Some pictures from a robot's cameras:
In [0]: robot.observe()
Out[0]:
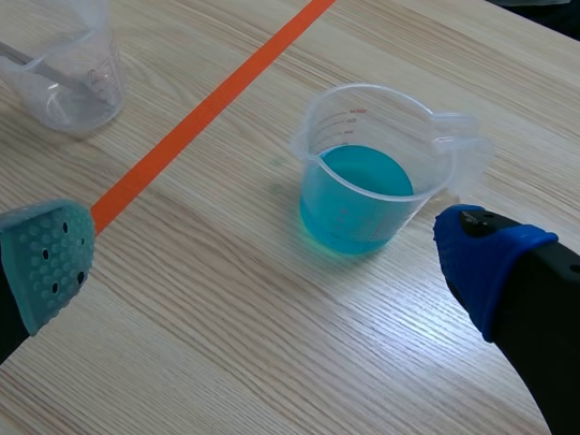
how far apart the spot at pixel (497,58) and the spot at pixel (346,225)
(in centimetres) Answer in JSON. {"answer_cm": 28.9}
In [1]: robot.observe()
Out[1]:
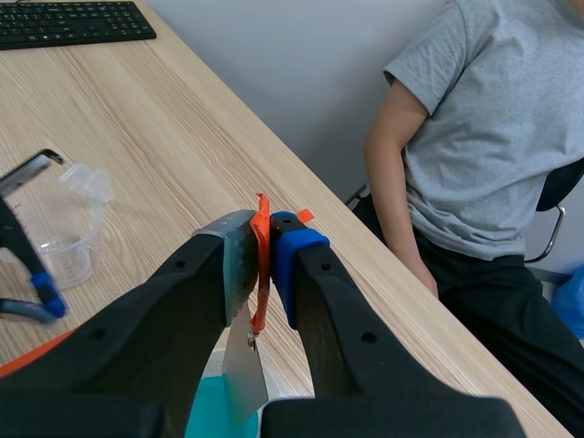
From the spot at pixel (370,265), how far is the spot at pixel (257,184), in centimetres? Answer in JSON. {"answer_cm": 20.6}
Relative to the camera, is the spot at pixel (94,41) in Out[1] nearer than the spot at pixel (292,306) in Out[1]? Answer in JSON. {"answer": false}
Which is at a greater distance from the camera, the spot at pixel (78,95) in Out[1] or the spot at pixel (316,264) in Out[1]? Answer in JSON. {"answer": "spot at pixel (78,95) in Out[1]"}
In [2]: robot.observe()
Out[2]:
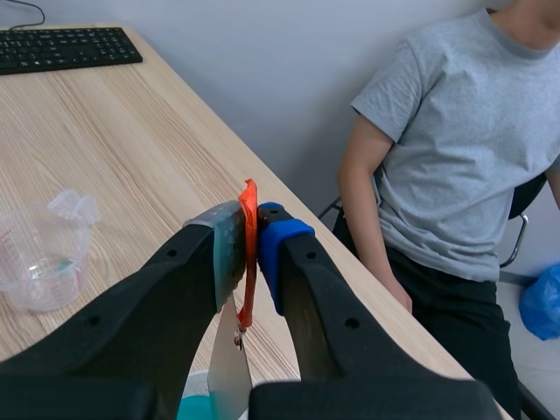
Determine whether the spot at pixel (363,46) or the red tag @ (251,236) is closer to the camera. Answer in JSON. {"answer": "red tag @ (251,236)"}
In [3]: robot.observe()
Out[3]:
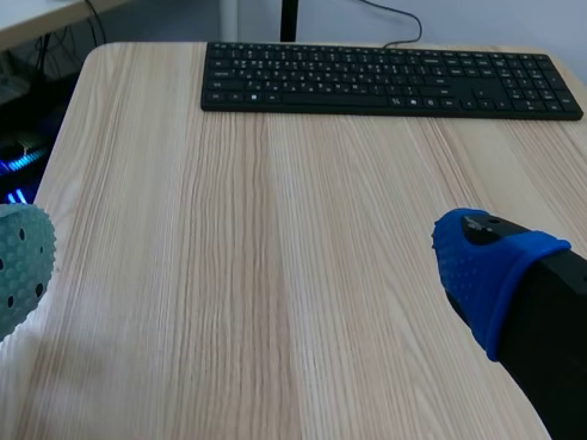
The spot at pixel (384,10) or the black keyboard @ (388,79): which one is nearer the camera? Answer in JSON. {"answer": "black keyboard @ (388,79)"}
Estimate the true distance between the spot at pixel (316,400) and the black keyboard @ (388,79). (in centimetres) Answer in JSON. {"answer_cm": 35.9}
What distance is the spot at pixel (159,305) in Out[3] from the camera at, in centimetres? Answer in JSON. {"answer_cm": 32.7}
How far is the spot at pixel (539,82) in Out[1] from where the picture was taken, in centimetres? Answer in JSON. {"answer_cm": 66.9}
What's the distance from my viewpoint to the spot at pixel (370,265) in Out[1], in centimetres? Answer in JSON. {"answer_cm": 51.1}
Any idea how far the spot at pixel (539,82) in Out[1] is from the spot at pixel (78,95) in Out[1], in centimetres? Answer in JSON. {"answer_cm": 81.3}
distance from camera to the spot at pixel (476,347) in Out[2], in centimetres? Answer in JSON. {"answer_cm": 70.0}
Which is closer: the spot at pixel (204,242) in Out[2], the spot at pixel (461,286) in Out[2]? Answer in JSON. {"answer": "spot at pixel (204,242) in Out[2]"}
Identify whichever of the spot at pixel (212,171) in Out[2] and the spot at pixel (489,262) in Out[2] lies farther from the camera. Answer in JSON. {"answer": "spot at pixel (489,262) in Out[2]"}
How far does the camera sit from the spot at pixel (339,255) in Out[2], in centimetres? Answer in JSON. {"answer_cm": 54.5}
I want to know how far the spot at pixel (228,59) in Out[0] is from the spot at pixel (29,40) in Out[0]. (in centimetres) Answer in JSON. {"answer_cm": 15.9}
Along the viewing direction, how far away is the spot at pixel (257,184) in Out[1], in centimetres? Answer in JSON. {"answer_cm": 54.4}
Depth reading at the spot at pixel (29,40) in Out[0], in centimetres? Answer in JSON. {"answer_cm": 32.3}
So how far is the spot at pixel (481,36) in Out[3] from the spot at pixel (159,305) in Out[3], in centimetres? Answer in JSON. {"answer_cm": 57.9}
